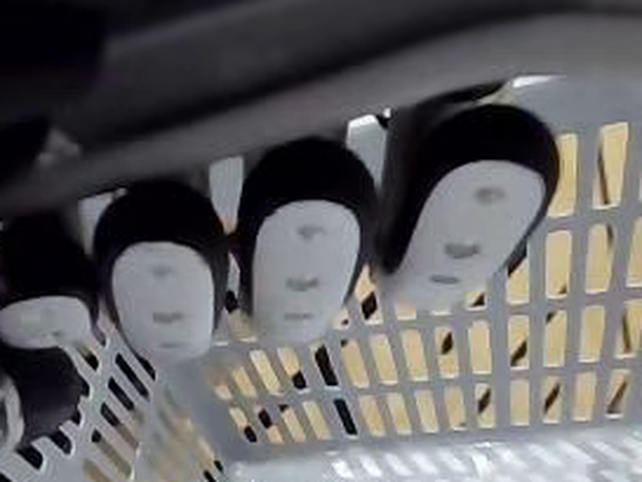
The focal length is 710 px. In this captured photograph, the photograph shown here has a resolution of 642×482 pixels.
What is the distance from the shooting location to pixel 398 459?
376 mm

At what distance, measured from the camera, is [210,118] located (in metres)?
0.067

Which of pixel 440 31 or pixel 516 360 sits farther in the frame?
pixel 516 360

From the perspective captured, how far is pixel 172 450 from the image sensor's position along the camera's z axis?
337 millimetres

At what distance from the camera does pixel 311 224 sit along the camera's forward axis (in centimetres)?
9.1

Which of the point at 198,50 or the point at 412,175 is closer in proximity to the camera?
the point at 198,50

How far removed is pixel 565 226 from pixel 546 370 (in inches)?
2.92

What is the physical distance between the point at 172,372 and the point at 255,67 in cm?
29.3

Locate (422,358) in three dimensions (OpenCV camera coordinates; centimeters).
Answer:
(4.7, 5.6, 34.9)

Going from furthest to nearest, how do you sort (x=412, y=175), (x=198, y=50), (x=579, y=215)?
1. (x=579, y=215)
2. (x=412, y=175)
3. (x=198, y=50)

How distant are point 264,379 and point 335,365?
0.038 meters

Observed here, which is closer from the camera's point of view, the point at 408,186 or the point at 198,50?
the point at 198,50

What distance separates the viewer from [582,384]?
354 millimetres

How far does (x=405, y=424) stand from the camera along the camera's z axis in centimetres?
37.3

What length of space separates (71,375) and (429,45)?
2.80 inches

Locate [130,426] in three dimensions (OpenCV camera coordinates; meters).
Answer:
(-0.084, 0.082, 0.303)

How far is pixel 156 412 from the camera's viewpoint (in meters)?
0.328

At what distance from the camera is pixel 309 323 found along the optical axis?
10.8cm

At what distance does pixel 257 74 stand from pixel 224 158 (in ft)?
0.035

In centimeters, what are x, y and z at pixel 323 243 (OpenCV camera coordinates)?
(0.0, 0.0, 9.4)

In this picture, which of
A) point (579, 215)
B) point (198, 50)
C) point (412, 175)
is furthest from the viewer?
point (579, 215)

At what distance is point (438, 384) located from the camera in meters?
0.345
